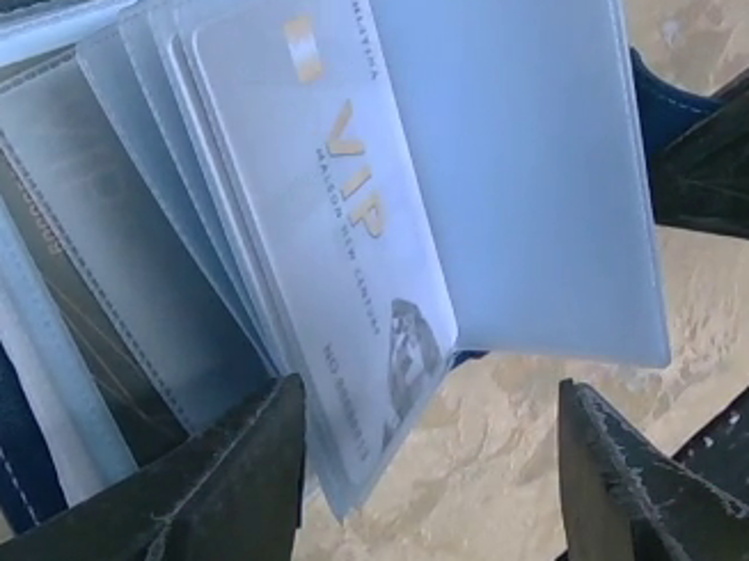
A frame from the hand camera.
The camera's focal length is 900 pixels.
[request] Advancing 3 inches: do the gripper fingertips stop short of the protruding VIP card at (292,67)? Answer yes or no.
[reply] No
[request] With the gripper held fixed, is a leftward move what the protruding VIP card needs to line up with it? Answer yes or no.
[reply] No
